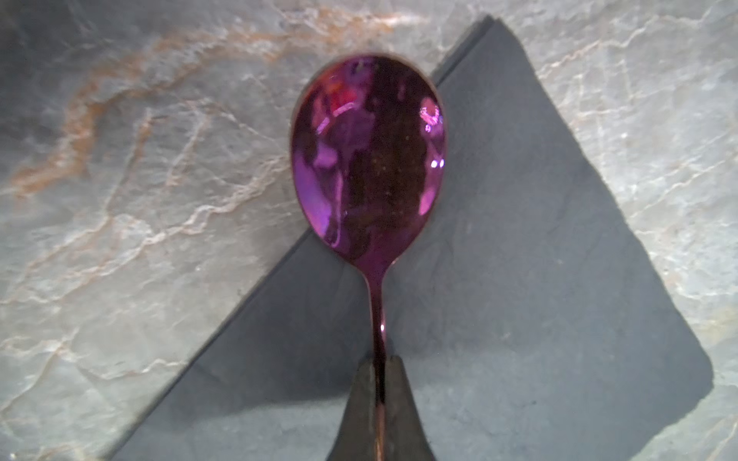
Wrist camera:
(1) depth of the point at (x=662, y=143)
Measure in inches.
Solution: 3.8 in
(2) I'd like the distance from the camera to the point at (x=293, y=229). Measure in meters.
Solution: 0.084 m
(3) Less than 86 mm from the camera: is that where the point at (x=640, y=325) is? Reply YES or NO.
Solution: NO
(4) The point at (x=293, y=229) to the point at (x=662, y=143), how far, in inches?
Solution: 5.4 in
